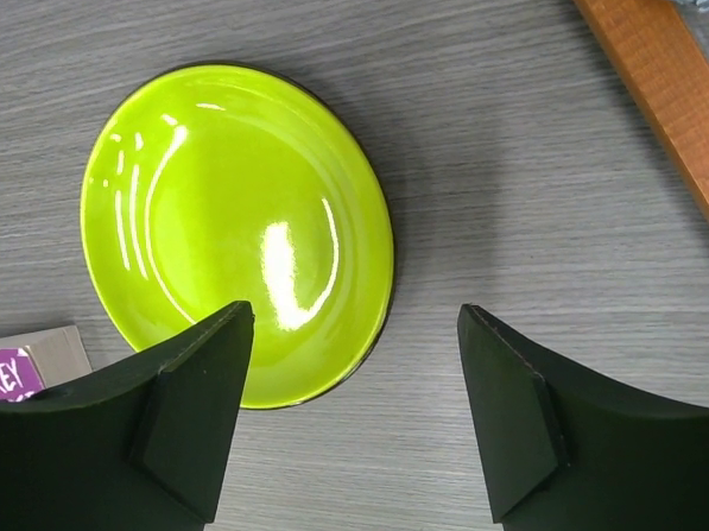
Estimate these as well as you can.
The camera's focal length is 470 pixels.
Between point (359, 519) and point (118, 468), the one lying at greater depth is point (359, 519).
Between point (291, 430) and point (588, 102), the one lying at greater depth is point (291, 430).
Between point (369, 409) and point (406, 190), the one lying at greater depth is point (369, 409).
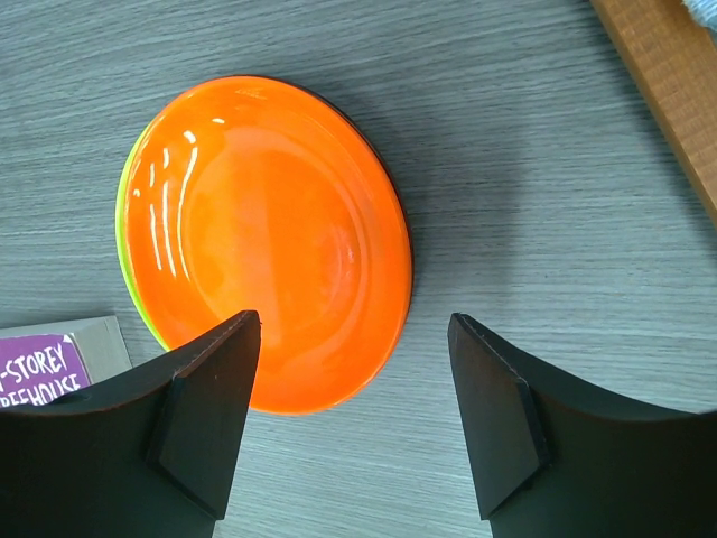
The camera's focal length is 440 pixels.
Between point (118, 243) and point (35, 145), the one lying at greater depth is point (35, 145).
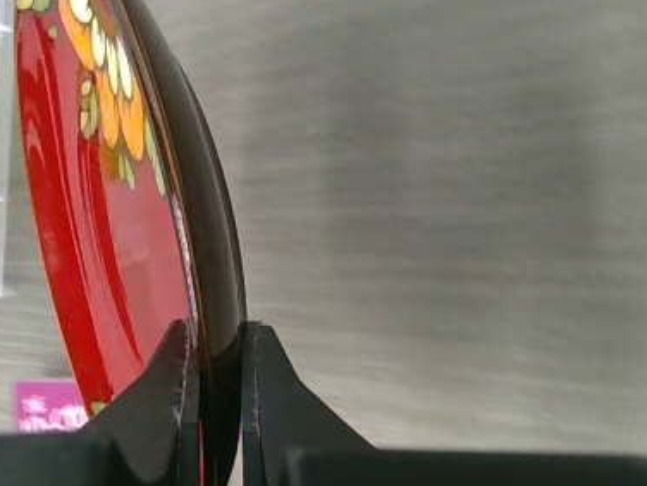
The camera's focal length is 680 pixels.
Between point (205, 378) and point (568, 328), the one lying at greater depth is point (568, 328).
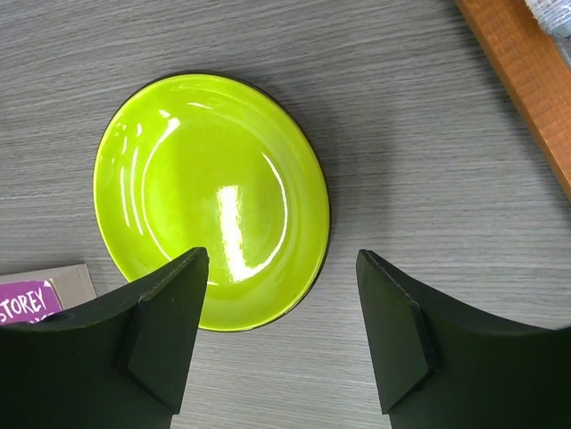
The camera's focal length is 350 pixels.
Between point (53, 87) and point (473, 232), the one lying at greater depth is point (53, 87).
